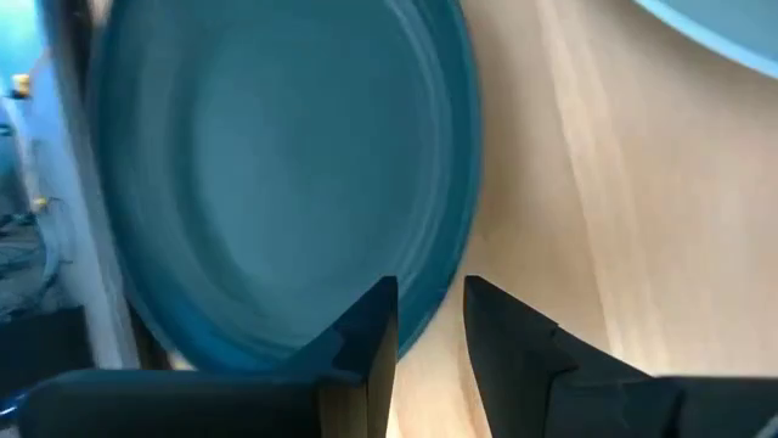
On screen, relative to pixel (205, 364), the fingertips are higher.
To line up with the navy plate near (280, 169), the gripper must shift left.
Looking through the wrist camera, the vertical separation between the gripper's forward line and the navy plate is 2.0 cm up.
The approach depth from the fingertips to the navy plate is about 6.4 cm.
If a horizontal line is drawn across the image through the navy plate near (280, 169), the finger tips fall below it.
